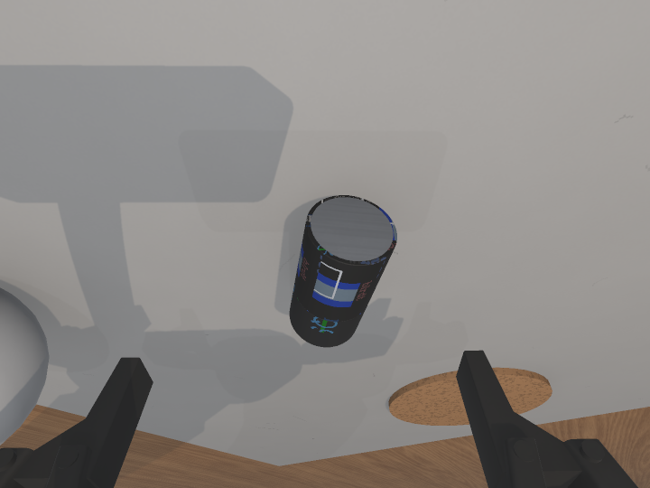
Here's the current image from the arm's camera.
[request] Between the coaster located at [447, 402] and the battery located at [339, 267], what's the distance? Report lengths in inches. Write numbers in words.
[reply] eight inches
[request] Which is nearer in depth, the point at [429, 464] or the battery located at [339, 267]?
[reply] the battery located at [339, 267]
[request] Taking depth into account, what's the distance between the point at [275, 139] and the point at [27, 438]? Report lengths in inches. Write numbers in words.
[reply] fourteen inches
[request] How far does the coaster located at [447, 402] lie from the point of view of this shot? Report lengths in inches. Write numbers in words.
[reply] ten inches
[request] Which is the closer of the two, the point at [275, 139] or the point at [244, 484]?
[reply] the point at [275, 139]
